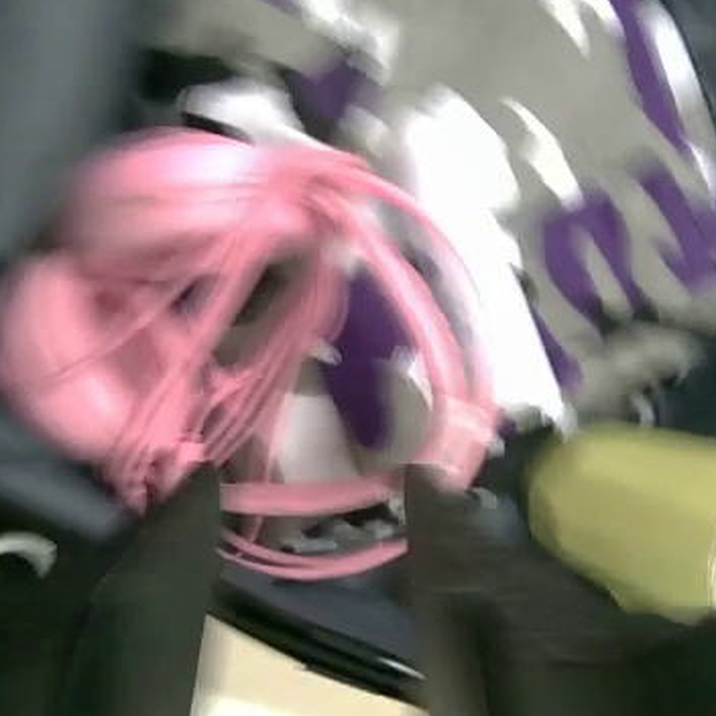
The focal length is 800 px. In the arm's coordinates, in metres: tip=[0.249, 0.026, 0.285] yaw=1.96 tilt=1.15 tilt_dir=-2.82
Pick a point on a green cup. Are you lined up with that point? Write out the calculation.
Green cup: at (688, 525)
Where the gripper would land, going straight down: (265, 547)
Error right in the image ≈ 0.173 m
Error up in the image ≈ 0.006 m
Image right, in the arm's axes = (cos(yaw), sin(yaw)) = (cos(1.96), sin(1.96)) = (-0.379, 0.925)
Image up, in the arm's axes = (-sin(yaw), cos(yaw)) = (-0.925, -0.379)
Move = error right × image right + error up × image up = 0.173 × (-0.379, 0.925) + 0.006 × (-0.925, -0.379) = (-0.071, 0.158) m
Target = tip + move = (0.249, 0.026) + (-0.071, 0.158) = (0.178, 0.184) m
Distance to move = √((-0.071)² + 0.158²) = 0.173 m
Lined up (within 0.02 m)? 0.173 ≥ 0.02, so no
